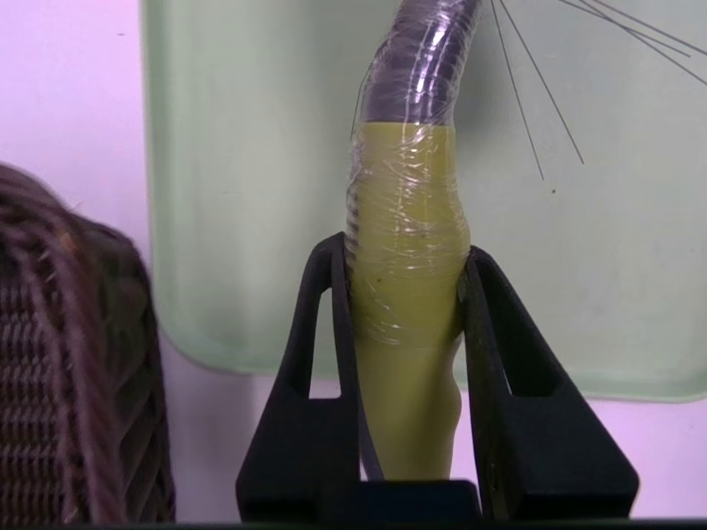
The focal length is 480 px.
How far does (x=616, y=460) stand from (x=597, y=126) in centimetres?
16.8

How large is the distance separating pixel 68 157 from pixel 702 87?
0.288 metres

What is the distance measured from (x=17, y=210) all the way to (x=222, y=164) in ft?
0.335

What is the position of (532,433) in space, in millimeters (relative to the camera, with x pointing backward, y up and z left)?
(-72, -26, -27)

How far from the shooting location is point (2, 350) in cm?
24.8

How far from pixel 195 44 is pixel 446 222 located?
0.171 m

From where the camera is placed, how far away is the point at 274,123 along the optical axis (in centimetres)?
21.8

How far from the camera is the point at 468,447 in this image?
22.8cm

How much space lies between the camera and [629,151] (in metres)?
0.195

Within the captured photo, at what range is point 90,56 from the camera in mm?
228

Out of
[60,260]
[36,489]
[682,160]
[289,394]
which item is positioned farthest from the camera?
[36,489]

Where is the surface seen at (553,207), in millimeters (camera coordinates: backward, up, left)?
(-203, 25, -87)

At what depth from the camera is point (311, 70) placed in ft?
0.692

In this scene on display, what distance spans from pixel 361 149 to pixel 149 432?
0.585 feet

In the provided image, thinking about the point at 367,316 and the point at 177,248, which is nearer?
the point at 367,316

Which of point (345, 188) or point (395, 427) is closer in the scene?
point (395, 427)

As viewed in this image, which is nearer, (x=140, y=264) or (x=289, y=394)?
(x=289, y=394)

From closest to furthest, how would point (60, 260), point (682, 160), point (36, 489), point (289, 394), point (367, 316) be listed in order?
point (289, 394), point (367, 316), point (60, 260), point (682, 160), point (36, 489)

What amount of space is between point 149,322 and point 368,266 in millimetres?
157

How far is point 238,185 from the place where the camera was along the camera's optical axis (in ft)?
0.739

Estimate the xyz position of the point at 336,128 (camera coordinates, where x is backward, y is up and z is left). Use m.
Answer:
(-0.213, 0.061, 0.007)

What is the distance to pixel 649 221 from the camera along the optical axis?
0.649 feet

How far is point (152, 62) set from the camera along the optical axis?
0.218 m
